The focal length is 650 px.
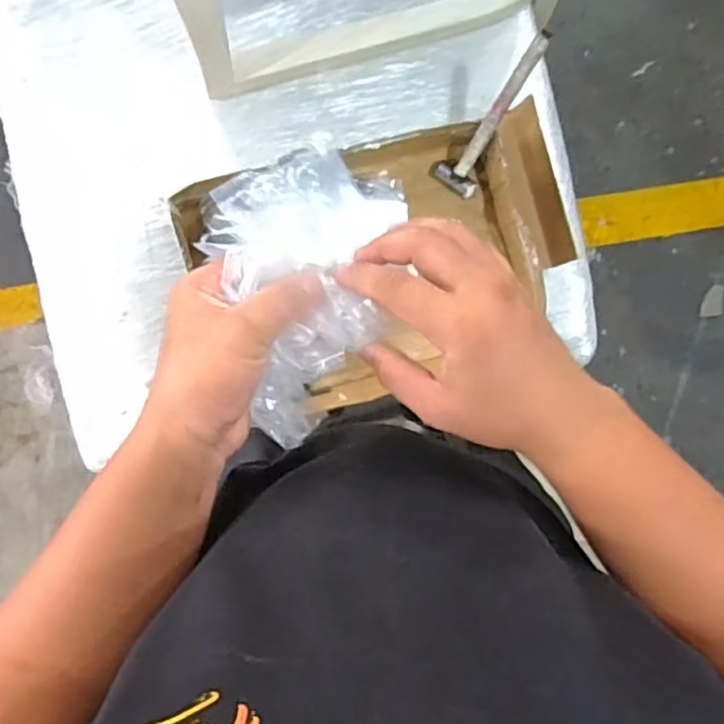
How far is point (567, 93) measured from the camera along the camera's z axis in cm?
143.5

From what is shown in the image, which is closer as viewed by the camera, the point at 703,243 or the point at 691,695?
the point at 691,695

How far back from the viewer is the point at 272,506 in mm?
386

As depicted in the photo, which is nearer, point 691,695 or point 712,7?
point 691,695

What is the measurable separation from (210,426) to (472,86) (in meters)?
0.550

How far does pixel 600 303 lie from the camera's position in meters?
1.476

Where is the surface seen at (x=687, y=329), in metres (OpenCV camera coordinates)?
(0.758, -0.076, 1.503)

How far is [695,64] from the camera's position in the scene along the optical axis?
1.545 meters

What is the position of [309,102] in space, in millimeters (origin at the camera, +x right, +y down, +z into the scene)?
(-57, -284, 711)

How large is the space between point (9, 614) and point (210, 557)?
0.345 feet

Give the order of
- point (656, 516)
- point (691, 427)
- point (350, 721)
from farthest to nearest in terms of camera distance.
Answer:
point (691, 427), point (656, 516), point (350, 721)

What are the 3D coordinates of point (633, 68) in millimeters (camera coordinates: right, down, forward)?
(640, -691, 1524)

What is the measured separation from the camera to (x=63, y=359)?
711mm

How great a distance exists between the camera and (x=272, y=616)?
10.92 inches

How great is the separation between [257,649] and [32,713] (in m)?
0.155

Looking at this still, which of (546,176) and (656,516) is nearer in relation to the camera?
(656,516)

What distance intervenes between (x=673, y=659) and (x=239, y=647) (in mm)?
174

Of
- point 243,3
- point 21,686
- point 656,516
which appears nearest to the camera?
point 21,686

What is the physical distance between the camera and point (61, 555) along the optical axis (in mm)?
344

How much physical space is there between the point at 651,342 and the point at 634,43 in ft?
2.313

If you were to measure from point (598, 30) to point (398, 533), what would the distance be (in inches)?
60.66

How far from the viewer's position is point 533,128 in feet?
2.326

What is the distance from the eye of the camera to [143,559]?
0.357m
